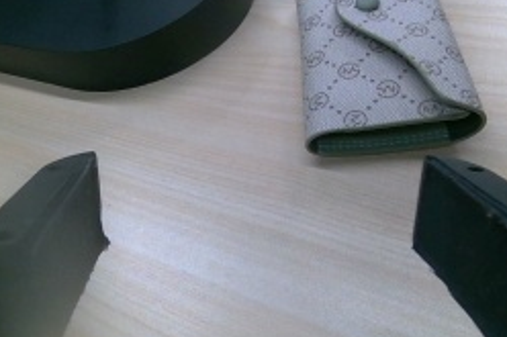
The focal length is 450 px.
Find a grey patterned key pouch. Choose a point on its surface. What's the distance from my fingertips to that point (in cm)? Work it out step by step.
Where the fingertips would meet: at (253, 176), depth ≈ 11.2 cm
Grey patterned key pouch: at (391, 101), depth ≈ 17.0 cm
Ahead = object depth - fingertip depth = 17.0 - 11.2 = 5.8 cm
Right of the fingertips ≈ 5.7 cm
Down from the fingertips ≈ -2.6 cm
Straight-line distance = √(ahead² + right² + down²) = √(5.8² + 5.7² + (-2.6)²) = 8.5 cm
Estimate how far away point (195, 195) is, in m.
0.19
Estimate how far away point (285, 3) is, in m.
0.25
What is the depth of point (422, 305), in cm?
14.3
